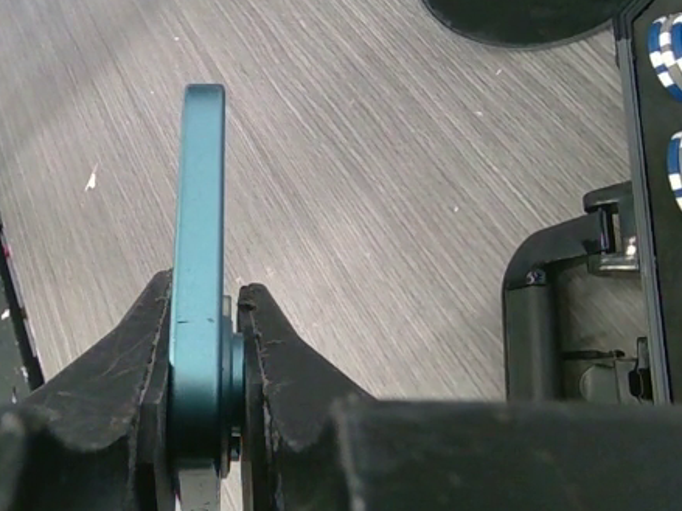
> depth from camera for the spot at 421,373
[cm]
35.5
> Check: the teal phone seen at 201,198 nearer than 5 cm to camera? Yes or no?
No.
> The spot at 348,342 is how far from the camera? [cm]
37.6
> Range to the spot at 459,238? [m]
0.364
